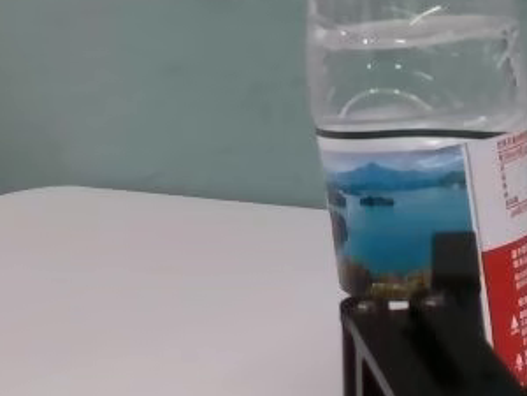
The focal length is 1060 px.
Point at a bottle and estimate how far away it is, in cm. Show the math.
Position in the image: (417, 81)
Endpoints: (307, 86), (522, 61)
Size in pixels = sqrt((522 - 307)^2 + (86 - 61)^2) = 216 px
Physical size: about 6.1 cm
Depth = focal length * physical size / size in pixels = 1060 * 6.1 / 216 = 29.9 cm
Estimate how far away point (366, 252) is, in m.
0.290
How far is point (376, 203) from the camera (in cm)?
28.5
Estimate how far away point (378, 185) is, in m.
0.284
